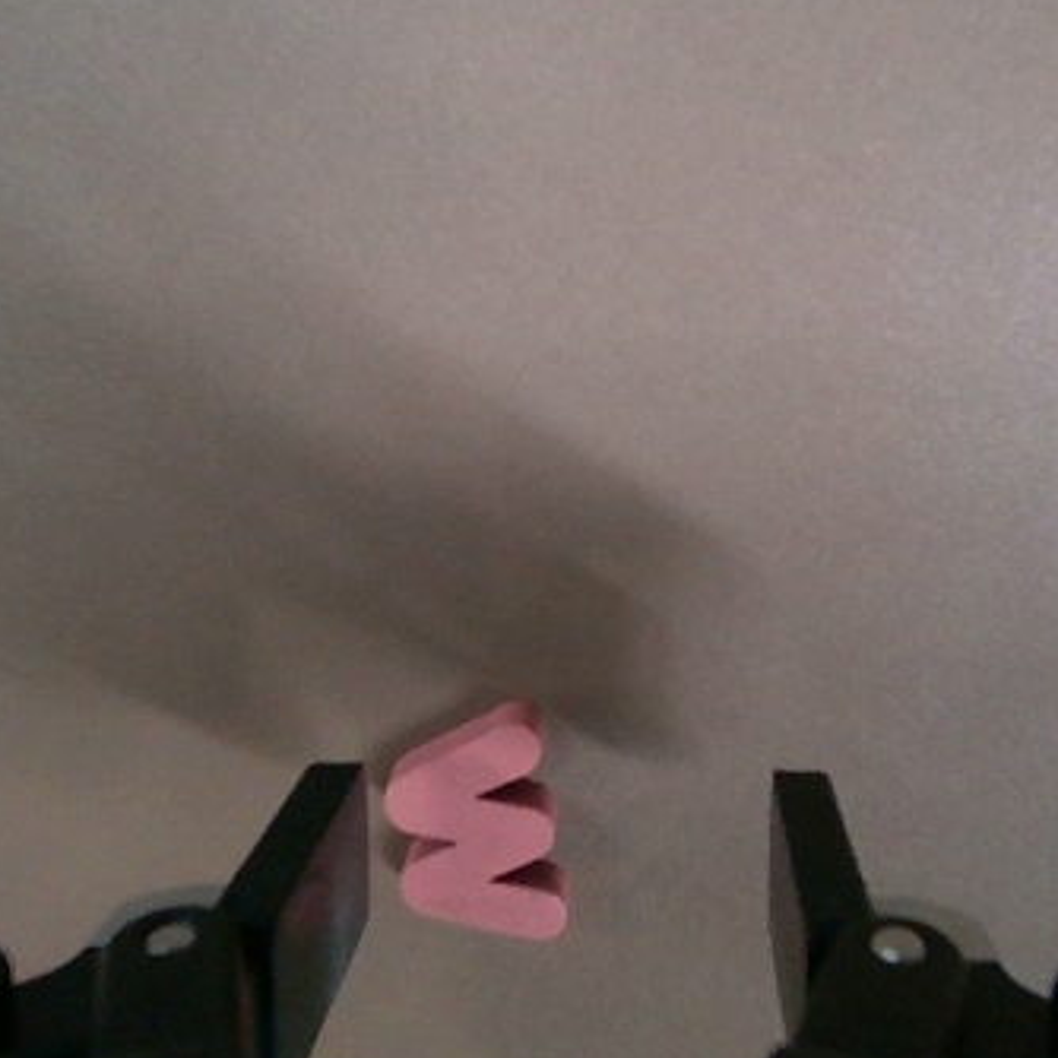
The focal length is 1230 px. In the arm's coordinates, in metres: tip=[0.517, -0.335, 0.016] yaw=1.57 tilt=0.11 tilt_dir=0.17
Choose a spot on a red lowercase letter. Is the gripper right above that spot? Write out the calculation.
Red lowercase letter: at (483, 831)
Spot straight below the gripper: (572, 782)
Gap right in the image ≈ -0.013 m
Gap up in the image ≈ -0.004 m
Image right, in the arm's axes = (cos(yaw), sin(yaw)) = (cos(1.57), sin(1.57)) = (0.001, 1.000)
Image up, in the arm's axes = (-sin(yaw), cos(yaw)) = (-1.000, 0.001)
Move = gap right · image right + gap up · image up = -0.013 · (0.001, 1.000) + (-0.004) · (-1.000, 0.001) = (0.004, -0.013) m
Goal = tip + move = (0.517, -0.335) + (0.004, -0.013) = (0.521, -0.348) m
Length of the move = √(0.004² + (-0.013)²) = 0.014 m
Lined up (within 0.02 m)? 0.014 < 0.02, so yes
